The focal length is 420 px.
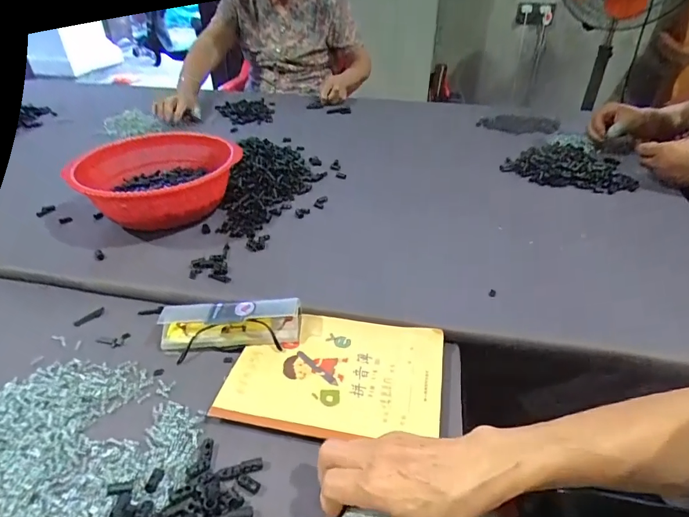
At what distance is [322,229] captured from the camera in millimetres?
719

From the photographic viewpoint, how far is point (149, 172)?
737mm

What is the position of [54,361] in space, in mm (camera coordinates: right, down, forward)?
(-317, 112, 456)

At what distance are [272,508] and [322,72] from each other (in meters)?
1.385

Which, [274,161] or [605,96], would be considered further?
[605,96]

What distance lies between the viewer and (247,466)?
1.165 feet

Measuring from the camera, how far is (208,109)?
44.82 inches

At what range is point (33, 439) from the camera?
37.2 cm

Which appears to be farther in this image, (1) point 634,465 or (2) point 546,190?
(2) point 546,190

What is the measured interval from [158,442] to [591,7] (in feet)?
5.689

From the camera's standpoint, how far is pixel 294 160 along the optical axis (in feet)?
2.756

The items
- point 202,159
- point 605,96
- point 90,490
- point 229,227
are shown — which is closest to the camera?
point 90,490

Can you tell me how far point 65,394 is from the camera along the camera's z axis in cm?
41.3

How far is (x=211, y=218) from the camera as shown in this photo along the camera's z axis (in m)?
0.660

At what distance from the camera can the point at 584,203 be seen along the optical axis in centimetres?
75.1

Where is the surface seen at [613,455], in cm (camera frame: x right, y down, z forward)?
(18.8, 13.8, 29.2)

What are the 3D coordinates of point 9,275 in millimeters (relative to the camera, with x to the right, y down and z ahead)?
(-463, 23, 577)

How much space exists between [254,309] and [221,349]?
0.059 meters

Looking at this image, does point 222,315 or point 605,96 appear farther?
point 605,96

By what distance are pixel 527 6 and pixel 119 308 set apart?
7.150 feet

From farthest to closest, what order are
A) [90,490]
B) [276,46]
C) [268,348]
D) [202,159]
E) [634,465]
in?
1. [276,46]
2. [202,159]
3. [268,348]
4. [90,490]
5. [634,465]

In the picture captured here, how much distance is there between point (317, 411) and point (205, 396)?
0.389 ft

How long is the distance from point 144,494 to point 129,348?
18.4 cm
